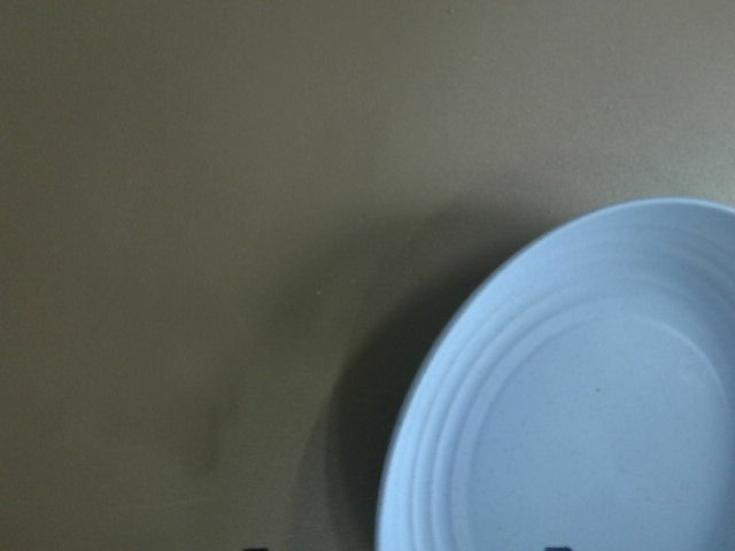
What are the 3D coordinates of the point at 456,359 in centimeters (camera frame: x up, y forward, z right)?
(-2.8, 18.7, 3.1)

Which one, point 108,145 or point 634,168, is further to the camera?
point 634,168

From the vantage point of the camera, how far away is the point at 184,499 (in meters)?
0.175

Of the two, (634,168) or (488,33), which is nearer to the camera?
(488,33)

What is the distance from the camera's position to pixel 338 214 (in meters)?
0.185

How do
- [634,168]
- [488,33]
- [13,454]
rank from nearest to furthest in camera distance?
[13,454]
[488,33]
[634,168]

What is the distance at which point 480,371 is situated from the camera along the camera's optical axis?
0.640ft

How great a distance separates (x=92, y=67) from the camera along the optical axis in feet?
0.529

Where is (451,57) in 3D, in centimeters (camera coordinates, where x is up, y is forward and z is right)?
(8.1, 19.5, 3.1)

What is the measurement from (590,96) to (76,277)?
198mm

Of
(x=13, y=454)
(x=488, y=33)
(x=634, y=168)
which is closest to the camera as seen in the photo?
(x=13, y=454)

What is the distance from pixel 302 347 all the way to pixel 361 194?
5.7 cm

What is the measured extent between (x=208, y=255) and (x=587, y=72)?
0.532 ft

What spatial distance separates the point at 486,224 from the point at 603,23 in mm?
96

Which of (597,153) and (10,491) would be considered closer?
(10,491)

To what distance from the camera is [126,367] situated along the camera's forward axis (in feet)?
0.550

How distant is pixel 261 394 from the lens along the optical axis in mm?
180

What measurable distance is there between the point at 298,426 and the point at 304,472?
17 mm

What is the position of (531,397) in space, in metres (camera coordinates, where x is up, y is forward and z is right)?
(-0.046, 0.207, 0.063)

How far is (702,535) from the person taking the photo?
0.781ft

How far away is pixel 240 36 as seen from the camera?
6.83 inches

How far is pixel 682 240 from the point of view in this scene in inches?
8.14

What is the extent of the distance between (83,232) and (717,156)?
253mm
